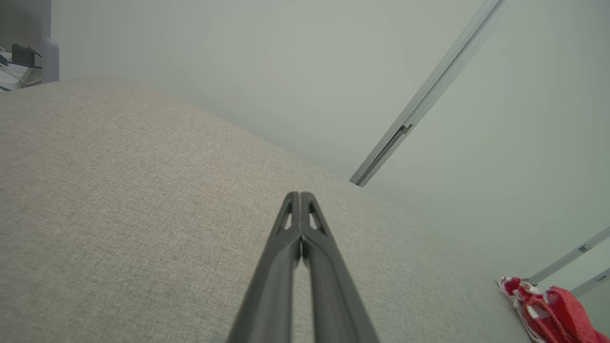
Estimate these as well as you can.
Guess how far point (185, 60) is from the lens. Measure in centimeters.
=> 61.7 centimeters
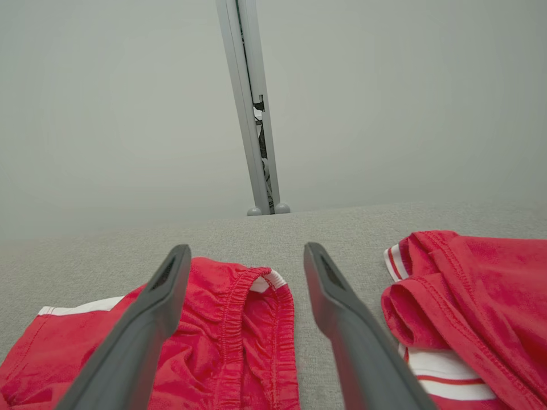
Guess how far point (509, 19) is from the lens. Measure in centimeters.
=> 55.2 centimeters
